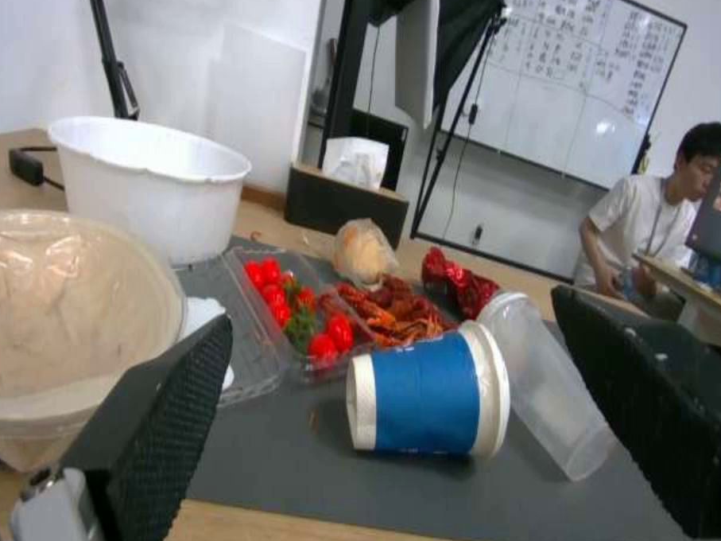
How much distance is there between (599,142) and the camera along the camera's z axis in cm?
260.7

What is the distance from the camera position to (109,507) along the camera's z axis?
0.064 m

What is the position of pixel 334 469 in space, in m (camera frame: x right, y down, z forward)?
(-0.018, 0.105, 0.266)

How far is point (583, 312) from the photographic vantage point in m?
0.100

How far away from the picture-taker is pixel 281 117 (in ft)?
2.311

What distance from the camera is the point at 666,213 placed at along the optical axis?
5.956ft

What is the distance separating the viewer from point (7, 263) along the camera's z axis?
26.8cm

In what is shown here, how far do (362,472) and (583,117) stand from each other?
2.842 m

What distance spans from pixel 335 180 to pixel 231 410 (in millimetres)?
438

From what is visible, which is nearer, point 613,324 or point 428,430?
point 613,324

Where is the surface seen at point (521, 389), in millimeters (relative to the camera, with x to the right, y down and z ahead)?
(152, 84, 361)

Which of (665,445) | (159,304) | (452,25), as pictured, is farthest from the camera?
(452,25)

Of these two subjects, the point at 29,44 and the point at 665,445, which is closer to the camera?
the point at 665,445

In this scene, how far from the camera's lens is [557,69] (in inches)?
96.25

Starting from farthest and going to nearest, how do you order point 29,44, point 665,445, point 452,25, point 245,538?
point 452,25
point 29,44
point 245,538
point 665,445

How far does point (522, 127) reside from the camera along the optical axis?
2.522 meters

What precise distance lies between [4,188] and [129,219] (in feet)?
0.771

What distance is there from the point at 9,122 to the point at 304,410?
752 millimetres

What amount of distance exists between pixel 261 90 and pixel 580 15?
96.74 inches

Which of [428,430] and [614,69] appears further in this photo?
[614,69]

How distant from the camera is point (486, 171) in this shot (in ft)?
9.469

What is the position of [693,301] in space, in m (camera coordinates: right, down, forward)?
(1.152, 0.080, 1.324)

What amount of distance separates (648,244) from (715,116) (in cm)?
154.3
